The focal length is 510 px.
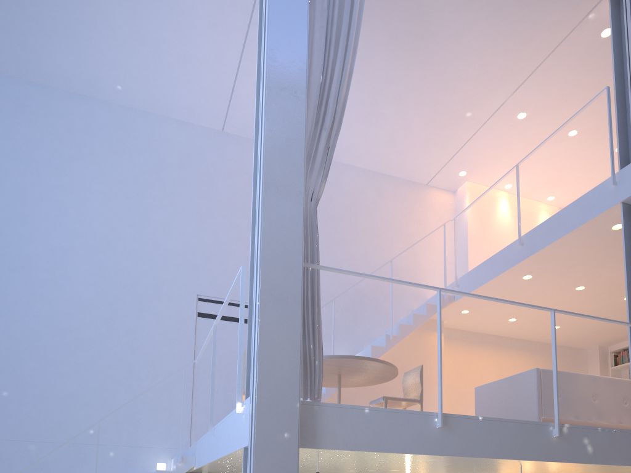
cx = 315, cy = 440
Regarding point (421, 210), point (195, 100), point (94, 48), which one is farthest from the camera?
point (421, 210)

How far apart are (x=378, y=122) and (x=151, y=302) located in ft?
6.74

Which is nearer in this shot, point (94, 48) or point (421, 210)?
point (94, 48)

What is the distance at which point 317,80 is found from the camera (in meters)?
1.96

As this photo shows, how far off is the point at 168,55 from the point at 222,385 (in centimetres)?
203

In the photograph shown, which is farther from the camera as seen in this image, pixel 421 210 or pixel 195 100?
pixel 421 210

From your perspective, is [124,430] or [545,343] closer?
[124,430]

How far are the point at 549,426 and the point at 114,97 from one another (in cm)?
350

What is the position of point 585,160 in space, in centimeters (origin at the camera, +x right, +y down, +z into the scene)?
(211, -219, 396)

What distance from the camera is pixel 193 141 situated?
11.9ft

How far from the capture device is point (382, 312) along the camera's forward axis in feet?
13.2

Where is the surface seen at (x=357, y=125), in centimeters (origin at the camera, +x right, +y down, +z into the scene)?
(30, -226, 363)

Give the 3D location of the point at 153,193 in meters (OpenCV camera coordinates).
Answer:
(-1.11, -1.70, 3.49)

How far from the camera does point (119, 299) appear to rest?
10.9 ft

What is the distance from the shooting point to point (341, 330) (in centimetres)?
387

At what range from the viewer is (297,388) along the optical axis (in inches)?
65.6

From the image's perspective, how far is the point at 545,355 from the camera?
185 inches

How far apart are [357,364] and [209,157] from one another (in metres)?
2.27

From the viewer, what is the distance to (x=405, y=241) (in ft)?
13.7

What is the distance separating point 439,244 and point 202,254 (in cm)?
200

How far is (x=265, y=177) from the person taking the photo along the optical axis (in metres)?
1.71

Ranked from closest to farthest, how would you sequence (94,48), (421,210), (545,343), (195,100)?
(94,48) < (195,100) < (421,210) < (545,343)

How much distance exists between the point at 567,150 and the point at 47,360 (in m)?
4.02
